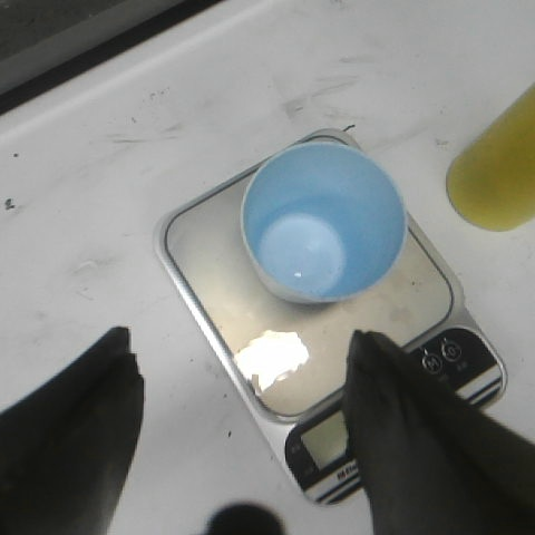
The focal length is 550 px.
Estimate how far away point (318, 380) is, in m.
0.31
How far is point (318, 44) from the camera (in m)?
0.41
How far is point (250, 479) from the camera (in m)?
0.33
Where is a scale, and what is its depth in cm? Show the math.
Location: (283, 350)
Edges: (228, 372), (436, 251)
Size in pixels = sqrt((436 - 228)^2 + (372 - 251)^2) = 241 px
Actual size ≈ 14.4 cm
Distance = focal length * actual size / size in pixels = 550 * 14.4 / 241 = 32.9 cm
